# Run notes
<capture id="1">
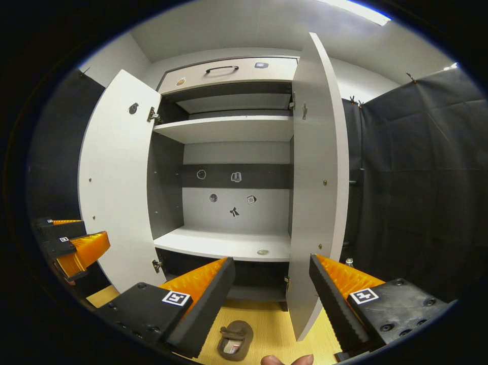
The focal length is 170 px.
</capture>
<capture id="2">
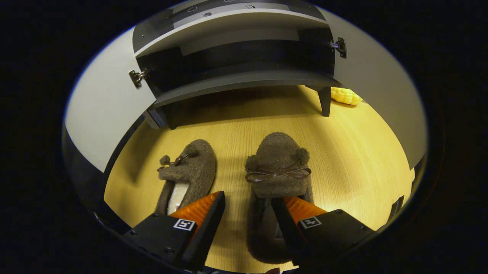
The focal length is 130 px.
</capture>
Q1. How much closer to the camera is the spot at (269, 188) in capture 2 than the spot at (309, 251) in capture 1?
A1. 113 mm

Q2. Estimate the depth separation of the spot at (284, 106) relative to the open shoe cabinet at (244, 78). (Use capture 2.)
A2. 101 mm

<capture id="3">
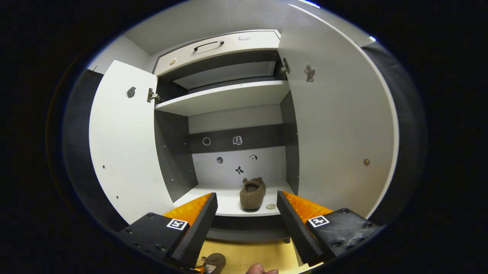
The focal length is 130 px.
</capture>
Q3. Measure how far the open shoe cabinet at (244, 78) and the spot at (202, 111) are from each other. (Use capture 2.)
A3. 221 mm

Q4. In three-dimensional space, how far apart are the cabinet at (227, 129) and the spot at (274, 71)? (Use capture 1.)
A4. 278 mm

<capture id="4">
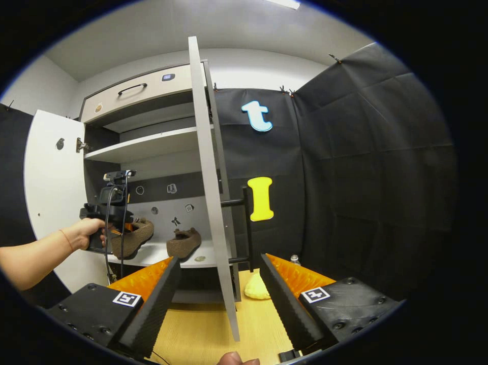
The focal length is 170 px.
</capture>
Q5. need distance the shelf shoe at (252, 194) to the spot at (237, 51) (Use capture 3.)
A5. 521 mm

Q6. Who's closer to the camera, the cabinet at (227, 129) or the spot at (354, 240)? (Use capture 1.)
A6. The cabinet at (227, 129)

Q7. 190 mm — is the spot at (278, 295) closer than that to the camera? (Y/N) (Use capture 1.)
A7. N

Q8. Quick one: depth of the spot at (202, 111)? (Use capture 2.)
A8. 397 mm

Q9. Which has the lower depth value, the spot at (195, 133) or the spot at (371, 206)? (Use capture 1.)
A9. The spot at (195, 133)

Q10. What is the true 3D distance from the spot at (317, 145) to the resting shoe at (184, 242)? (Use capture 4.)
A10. 1011 mm

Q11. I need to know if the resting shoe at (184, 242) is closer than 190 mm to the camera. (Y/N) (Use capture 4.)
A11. N

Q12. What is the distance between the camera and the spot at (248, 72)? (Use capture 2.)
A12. 275 mm

